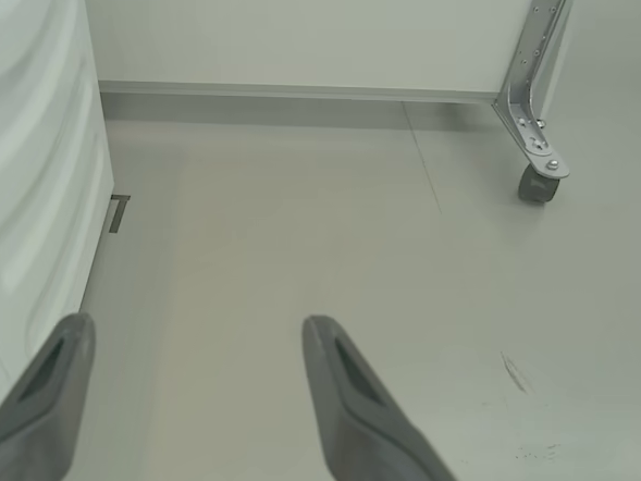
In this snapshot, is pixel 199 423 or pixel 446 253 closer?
pixel 199 423

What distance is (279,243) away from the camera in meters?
0.748

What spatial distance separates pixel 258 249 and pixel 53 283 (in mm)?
305

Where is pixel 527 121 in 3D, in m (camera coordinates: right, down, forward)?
(0.300, -0.175, 0.938)

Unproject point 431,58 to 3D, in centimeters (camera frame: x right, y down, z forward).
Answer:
(15.5, -26.9, 90.7)

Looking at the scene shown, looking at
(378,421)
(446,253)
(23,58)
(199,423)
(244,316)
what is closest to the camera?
(378,421)

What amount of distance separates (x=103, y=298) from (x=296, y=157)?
421 millimetres

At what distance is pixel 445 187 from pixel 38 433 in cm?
86.1

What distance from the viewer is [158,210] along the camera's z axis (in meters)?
0.767

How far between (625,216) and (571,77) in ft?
1.510

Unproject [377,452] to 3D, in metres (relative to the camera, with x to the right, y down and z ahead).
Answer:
(0.009, 0.032, 0.081)

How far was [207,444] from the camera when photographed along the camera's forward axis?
0.496 m

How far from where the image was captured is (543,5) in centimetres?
88.3

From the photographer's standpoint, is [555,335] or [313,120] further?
[313,120]

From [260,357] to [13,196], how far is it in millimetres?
318

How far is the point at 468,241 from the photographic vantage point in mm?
803

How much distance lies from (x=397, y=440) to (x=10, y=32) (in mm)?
444

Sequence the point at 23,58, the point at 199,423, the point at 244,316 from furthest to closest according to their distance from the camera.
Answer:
the point at 244,316 → the point at 199,423 → the point at 23,58

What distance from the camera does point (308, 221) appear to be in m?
0.790

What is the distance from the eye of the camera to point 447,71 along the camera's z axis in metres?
0.925

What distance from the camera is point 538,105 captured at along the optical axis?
3.249ft

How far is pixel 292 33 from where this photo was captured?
850mm

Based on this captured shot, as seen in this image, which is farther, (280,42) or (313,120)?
(313,120)
